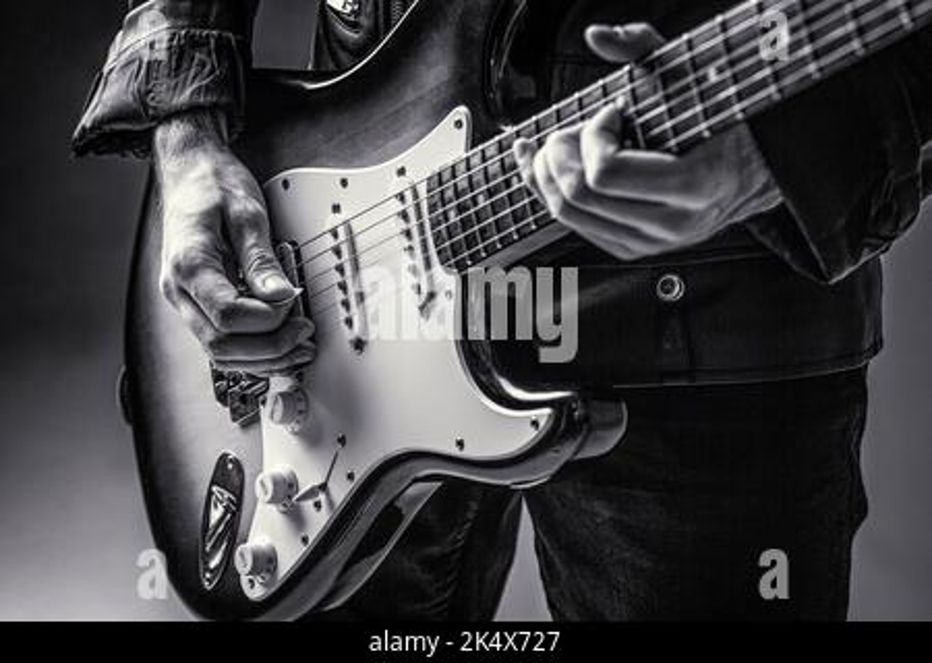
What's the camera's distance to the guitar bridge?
115.3 cm

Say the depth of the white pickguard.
105.2 cm

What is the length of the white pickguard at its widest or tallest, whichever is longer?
27.2 cm

